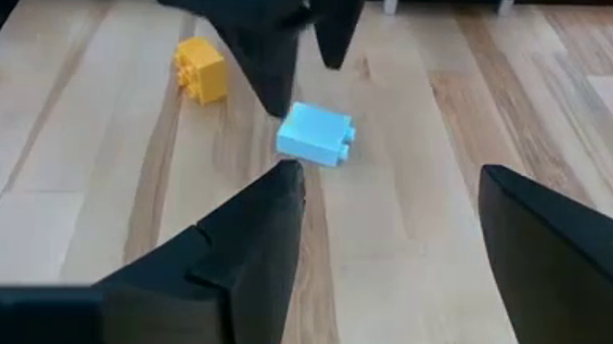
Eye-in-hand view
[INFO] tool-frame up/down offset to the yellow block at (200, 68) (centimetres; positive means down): 4.4
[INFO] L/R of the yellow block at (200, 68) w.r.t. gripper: left
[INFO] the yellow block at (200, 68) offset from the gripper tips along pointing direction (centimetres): 21.8
